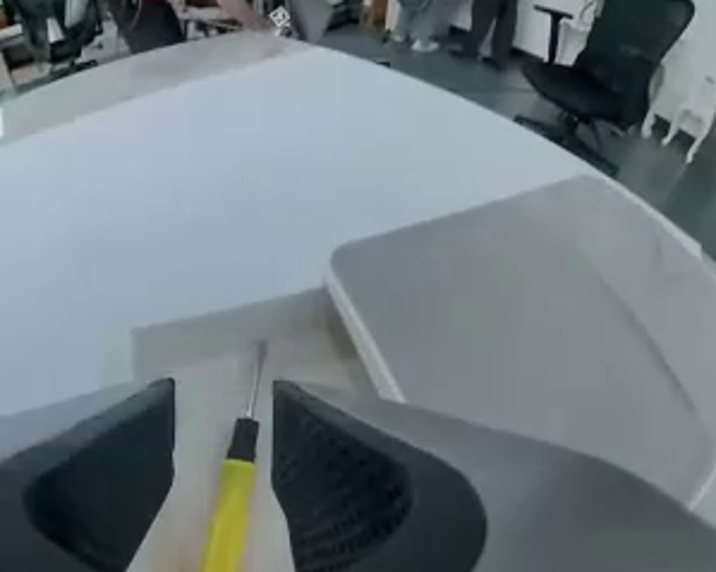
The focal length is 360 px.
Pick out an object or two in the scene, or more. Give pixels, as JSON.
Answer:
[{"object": "box", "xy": [583, 321]}, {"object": "screwdriver", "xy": [226, 527]}]

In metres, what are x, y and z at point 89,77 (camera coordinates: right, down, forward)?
(-0.491, -0.396, 0.482)

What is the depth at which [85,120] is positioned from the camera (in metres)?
0.382

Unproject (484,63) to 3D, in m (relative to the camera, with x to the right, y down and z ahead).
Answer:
(1.146, -1.719, 2.720)

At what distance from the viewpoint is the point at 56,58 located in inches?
55.63

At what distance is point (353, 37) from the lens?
2.855 meters

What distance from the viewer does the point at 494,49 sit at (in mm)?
2622

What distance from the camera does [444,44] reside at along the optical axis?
2.935m

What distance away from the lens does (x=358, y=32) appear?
2.955 m

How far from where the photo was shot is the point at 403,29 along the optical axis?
2.859m

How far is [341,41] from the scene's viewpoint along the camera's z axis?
9.047 feet

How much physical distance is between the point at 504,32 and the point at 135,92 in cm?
306.1
